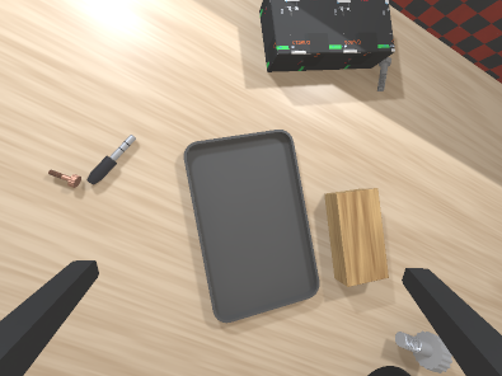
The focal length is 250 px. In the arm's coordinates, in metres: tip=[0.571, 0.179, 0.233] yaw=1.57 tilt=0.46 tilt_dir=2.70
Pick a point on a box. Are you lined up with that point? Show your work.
Box: pixel (325, 28)
Spot straight below the gripper: (214, 212)
Offset right in the picture ≈ 0.104 m
Offset up in the picture ≈ 0.187 m
Picture right, in the arm's axes = (cos(yaw), sin(yaw)) = (cos(1.57), sin(1.57)) = (0.001, 1.000)
Picture up, in the arm's axes = (-sin(yaw), cos(yaw)) = (-1.000, 0.001)
Move = offset right × picture right + offset up × picture up = 0.104 × (0.001, 1.000) + 0.187 × (-1.000, 0.001) = (-0.187, 0.104) m
Target = tip + move = (0.571, 0.179) + (-0.187, 0.104) = (0.384, 0.283) m
Length of the move = √((-0.187)² + 0.104²) = 0.214 m
Lined up (within 0.02 m)? 0.214 ≥ 0.02, so no
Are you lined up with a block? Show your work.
Block: pixel (356, 236)
Spot straight below the gripper: (214, 212)
Offset right in the picture ≈ 0.148 m
Offset up in the picture ≈ -0.024 m
Picture right, in the arm's axes = (cos(yaw), sin(yaw)) = (cos(1.57), sin(1.57)) = (0.001, 1.000)
Picture up, in the arm's axes = (-sin(yaw), cos(yaw)) = (-1.000, 0.001)
Move = offset right × picture right + offset up × picture up = 0.148 × (0.001, 1.000) + (-0.024) × (-1.000, 0.001) = (0.024, 0.148) m
Target = tip + move = (0.571, 0.179) + (0.024, 0.148) = (0.595, 0.327) m
Length of the move = √(0.024² + 0.148²) = 0.150 m
Lined up (within 0.02 m)? 0.150 ≥ 0.02, so no
